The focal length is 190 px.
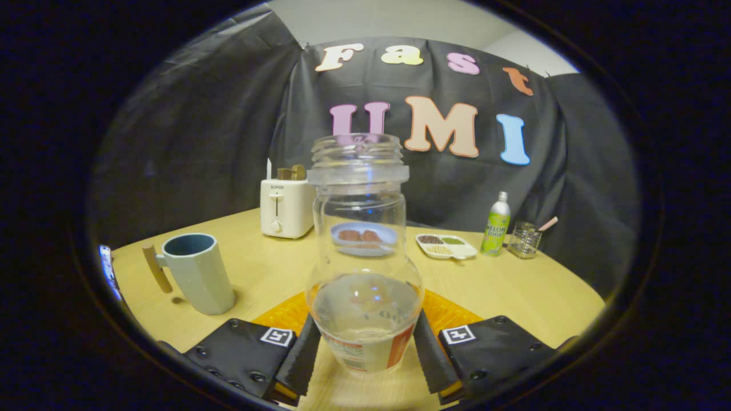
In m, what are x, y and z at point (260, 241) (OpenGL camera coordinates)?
(-0.290, -0.087, -0.428)

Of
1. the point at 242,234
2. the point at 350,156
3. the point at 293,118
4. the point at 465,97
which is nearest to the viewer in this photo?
the point at 350,156

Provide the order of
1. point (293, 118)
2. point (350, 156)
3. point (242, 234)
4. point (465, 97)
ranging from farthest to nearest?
point (293, 118)
point (465, 97)
point (242, 234)
point (350, 156)

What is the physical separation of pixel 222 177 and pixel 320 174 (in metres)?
0.832

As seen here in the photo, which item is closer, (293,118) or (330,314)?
(330,314)

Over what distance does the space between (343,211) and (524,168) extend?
90.8cm

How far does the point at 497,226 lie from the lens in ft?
1.305

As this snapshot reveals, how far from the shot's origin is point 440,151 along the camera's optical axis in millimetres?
732

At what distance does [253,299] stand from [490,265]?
493mm

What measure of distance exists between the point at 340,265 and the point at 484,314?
269 millimetres

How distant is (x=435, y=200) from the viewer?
775 millimetres

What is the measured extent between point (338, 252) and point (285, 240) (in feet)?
1.433

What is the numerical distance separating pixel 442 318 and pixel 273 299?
0.786ft

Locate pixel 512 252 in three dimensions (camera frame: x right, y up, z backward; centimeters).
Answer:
(42.3, -13.6, -42.8)

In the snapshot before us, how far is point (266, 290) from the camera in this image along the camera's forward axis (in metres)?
0.238

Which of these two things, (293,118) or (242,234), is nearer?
(242,234)

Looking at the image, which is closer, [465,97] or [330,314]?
[330,314]

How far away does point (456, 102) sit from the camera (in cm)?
67.0

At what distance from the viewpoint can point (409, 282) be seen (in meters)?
0.088

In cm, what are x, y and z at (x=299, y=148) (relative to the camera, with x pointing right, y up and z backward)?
(-37.2, 39.0, -88.1)

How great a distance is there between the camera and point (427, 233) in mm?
594

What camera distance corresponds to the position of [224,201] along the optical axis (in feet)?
2.112

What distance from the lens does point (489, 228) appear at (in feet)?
1.381
